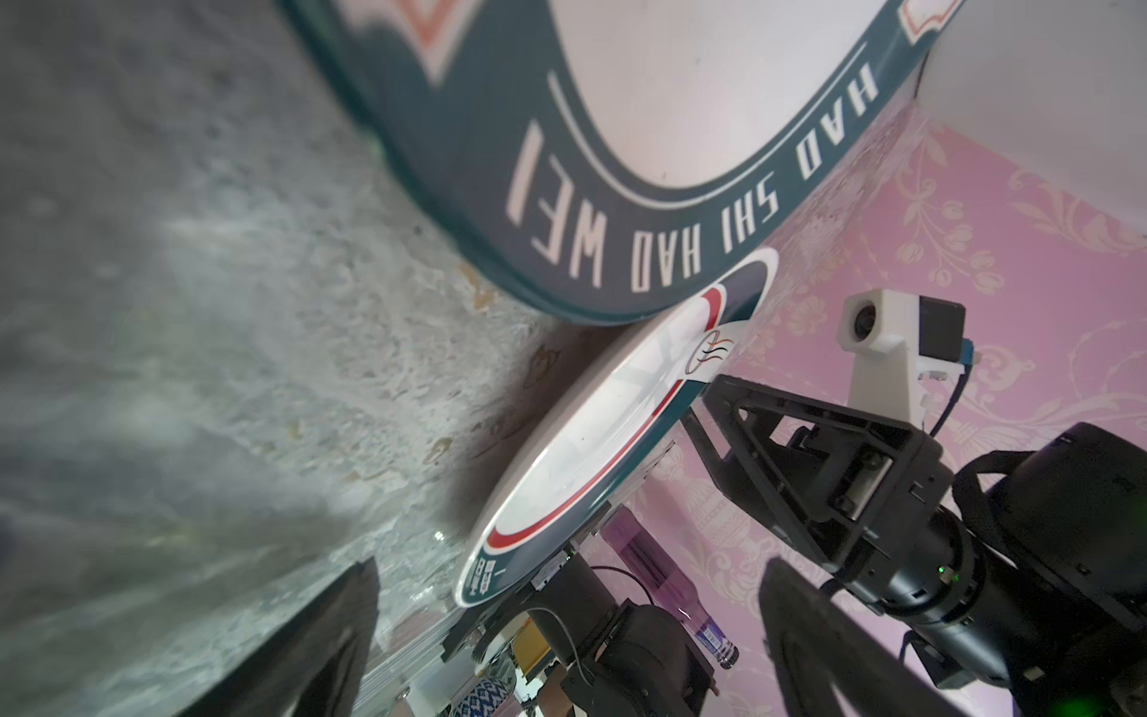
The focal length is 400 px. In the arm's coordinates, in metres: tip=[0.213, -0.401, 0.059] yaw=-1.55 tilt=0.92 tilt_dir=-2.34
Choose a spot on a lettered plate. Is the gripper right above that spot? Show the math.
Lettered plate: pixel (611, 138)
Going straight down, the gripper lands at: (464, 442)
Offset right in the image ≈ 0.039 m
Offset up in the image ≈ 0.071 m
Image right, in the arm's axes = (cos(yaw), sin(yaw)) = (cos(-1.55), sin(-1.55)) = (0.021, -1.000)
Image up, in the arm's axes = (-sin(yaw), cos(yaw)) = (1.000, 0.021)
Move = offset right * image right + offset up * image up = 0.039 * (0.021, -1.000) + 0.071 * (1.000, 0.021) = (0.072, -0.038) m
New position = tip + move = (0.213, -0.401) + (0.072, -0.038) = (0.285, -0.439) m
Distance to move = sqrt(0.072^2 + (-0.038)^2) = 0.081 m
Lined up (within 0.02 m)? 0.081 >= 0.02, so no
